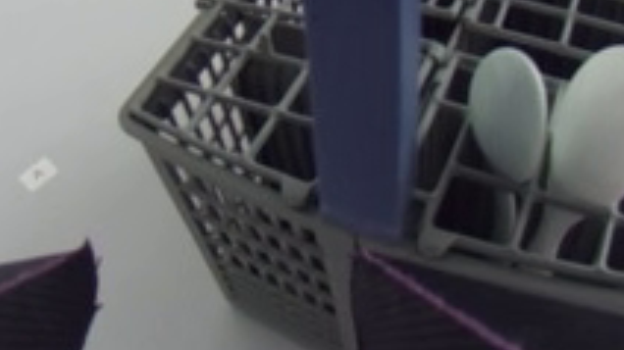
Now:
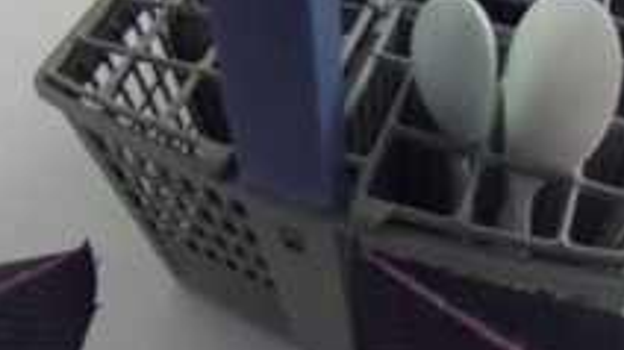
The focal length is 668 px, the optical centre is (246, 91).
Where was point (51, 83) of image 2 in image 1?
[134, 118]
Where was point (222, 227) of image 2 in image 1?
[288, 254]
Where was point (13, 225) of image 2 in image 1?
[69, 241]
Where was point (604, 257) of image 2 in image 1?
out of view
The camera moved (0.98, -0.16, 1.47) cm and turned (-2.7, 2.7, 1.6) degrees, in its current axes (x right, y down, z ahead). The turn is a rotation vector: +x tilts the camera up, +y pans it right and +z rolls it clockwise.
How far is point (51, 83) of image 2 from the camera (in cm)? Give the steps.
Match in image 1: (134, 118)
Lens distortion: small
Corrected for the turn = (134, 118) rotated by (2.7, -2.7, -1.6) degrees = (102, 90)
Shift in x = 102 - 51 = 51 px
Pixels from centre = 102 - 246 = -144 px
Depth = (focal length · move right - pixels from centre · move ahead) / shift = (668 · 0.98 - (-144) · 1.47) / 51 = (654.64 - (-211.68)) / 51 = 866.32 / 51 = 17.0 cm
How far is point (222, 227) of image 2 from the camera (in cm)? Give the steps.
Match in image 1: (288, 254)
Lens distortion: small
Corrected for the turn = (288, 254) rotated by (2.7, -2.7, -1.6) degrees = (260, 220)
Shift in x = 260 - 222 = 38 px
Pixels from centre = 260 - 246 = 14 px
Depth = (focal length · move right - pixels from centre · move ahead) / shift = (668 · 0.98 - 14 · 1.47) / 38 = (654.64 - 20.58) / 38 = 634.06 / 38 = 16.7 cm
